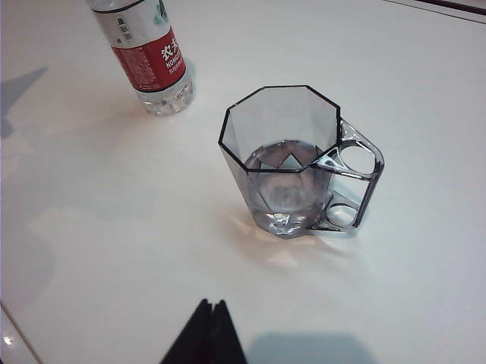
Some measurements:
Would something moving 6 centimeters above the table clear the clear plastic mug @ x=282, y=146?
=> No
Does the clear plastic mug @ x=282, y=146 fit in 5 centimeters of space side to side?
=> No
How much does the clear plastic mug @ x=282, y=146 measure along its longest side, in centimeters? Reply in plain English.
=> Lengthwise, the clear plastic mug @ x=282, y=146 comes in at around 12.4 centimeters.
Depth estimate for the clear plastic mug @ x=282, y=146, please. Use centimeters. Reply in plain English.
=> In this image, the depth of the clear plastic mug @ x=282, y=146 is roughly 28.3 centimeters.
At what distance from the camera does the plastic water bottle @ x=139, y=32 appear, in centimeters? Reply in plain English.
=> Relative to the camera, the plastic water bottle @ x=139, y=32 sits at a depth of 31.2 centimeters.
